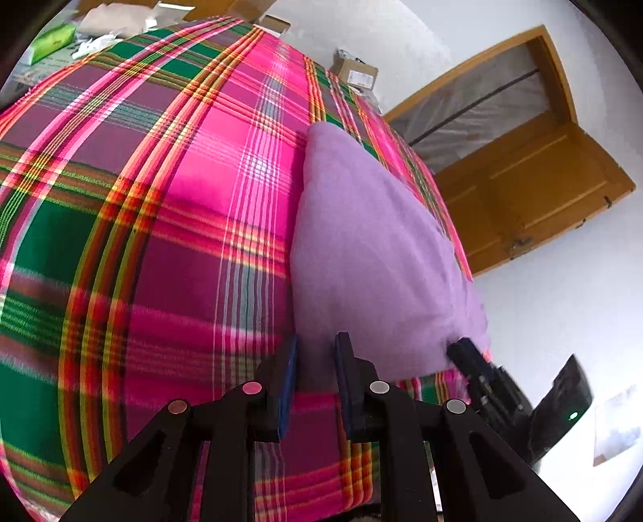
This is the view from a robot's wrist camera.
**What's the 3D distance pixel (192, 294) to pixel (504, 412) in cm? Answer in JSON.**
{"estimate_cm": 25.4}

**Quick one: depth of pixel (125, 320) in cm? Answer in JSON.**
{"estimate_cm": 7.4}

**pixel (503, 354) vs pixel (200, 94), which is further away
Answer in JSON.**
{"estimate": "pixel (503, 354)"}

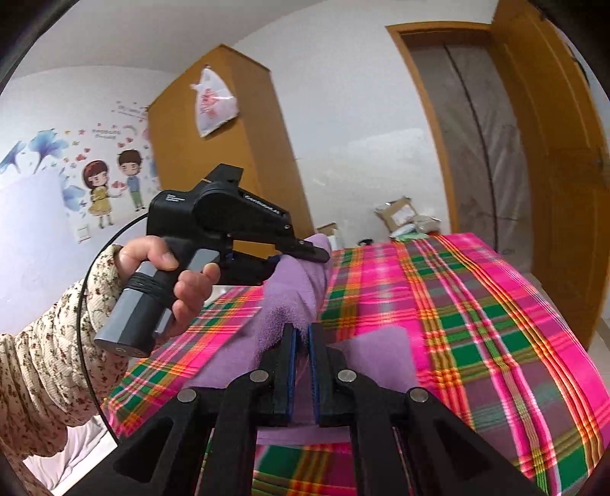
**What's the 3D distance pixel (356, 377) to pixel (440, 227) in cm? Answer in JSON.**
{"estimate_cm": 154.7}

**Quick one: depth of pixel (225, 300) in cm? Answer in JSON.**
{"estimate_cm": 62.8}

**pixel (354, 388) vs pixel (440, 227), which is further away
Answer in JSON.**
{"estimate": "pixel (440, 227)"}

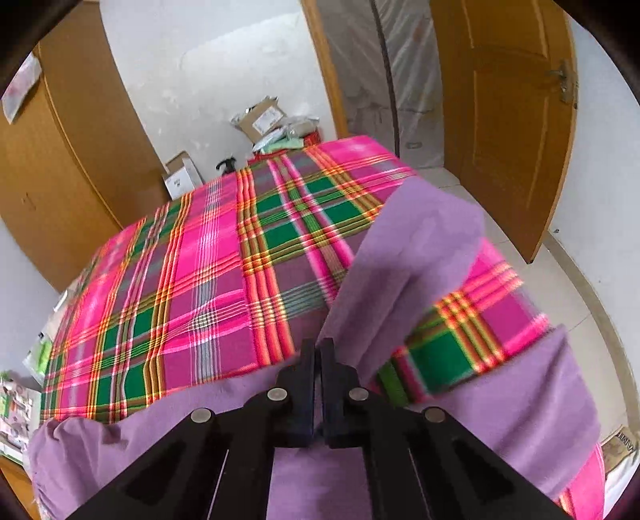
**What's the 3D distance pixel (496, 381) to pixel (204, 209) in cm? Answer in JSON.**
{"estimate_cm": 44.6}

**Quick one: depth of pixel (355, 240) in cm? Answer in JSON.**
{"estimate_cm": 24.2}

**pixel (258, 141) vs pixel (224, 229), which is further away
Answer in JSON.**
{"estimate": "pixel (258, 141)"}

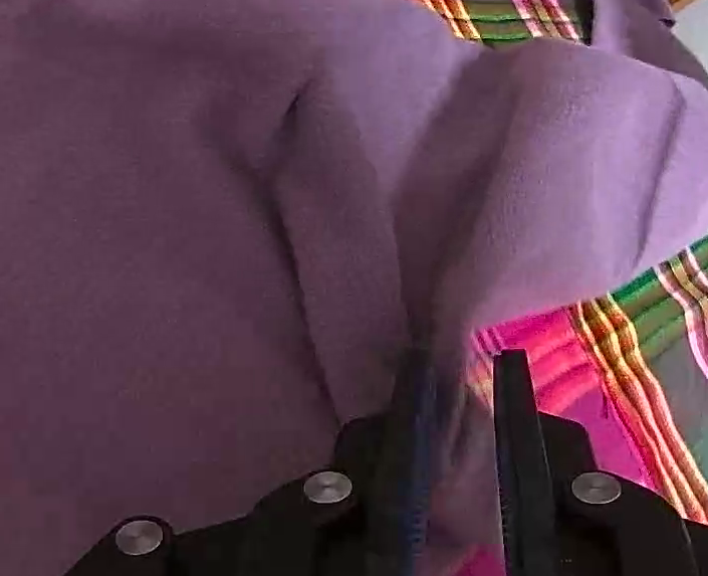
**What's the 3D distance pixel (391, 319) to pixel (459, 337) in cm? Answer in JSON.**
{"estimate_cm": 1.6}

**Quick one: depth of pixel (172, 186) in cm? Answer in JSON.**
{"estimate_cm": 13.9}

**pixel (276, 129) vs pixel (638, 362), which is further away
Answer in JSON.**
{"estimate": "pixel (638, 362)"}

